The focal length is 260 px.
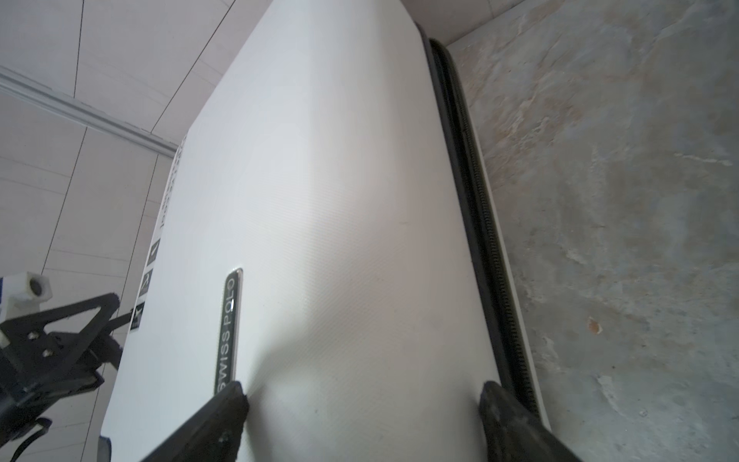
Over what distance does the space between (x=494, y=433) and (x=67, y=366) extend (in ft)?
1.294

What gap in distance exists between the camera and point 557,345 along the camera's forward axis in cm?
20.9

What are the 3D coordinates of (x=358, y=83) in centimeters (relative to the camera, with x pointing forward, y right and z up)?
(11.1, 0.1, 6.6)

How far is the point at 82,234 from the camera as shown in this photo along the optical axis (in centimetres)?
59.2

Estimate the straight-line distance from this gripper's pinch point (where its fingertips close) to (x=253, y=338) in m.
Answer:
0.045

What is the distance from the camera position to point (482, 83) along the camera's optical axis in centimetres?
29.5

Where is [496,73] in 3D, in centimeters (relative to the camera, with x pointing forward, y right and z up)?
(28.7, 15.6, 18.1)

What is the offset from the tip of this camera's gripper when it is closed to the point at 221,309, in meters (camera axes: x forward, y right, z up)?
(0.037, -0.067, 0.022)

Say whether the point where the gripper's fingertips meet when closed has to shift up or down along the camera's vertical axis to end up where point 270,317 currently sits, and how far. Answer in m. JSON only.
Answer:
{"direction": "up", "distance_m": 0.025}

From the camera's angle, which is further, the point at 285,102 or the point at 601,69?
the point at 601,69

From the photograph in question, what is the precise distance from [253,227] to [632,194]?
0.272 meters

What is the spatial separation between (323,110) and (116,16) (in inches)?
19.62

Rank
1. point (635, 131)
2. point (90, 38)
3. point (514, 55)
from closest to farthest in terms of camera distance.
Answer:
point (635, 131), point (514, 55), point (90, 38)

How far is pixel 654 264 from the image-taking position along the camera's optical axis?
0.602 ft

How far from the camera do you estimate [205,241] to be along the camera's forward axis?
168 millimetres

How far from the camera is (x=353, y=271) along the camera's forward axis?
0.290 feet

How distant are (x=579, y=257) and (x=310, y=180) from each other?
0.230 meters

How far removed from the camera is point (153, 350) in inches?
7.52

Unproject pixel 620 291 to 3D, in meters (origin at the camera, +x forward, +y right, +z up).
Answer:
(0.192, 0.197, -0.029)

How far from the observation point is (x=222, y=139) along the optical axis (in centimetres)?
19.5

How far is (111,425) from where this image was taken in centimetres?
21.6

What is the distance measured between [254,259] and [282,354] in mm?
46

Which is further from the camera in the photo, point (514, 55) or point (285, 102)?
point (514, 55)

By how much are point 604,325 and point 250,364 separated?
246 mm

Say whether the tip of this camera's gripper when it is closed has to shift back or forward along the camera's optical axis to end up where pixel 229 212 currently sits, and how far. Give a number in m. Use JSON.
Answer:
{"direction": "forward", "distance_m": 0.058}

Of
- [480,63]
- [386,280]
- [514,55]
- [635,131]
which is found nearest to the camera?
[386,280]

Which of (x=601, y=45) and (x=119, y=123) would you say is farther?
(x=119, y=123)
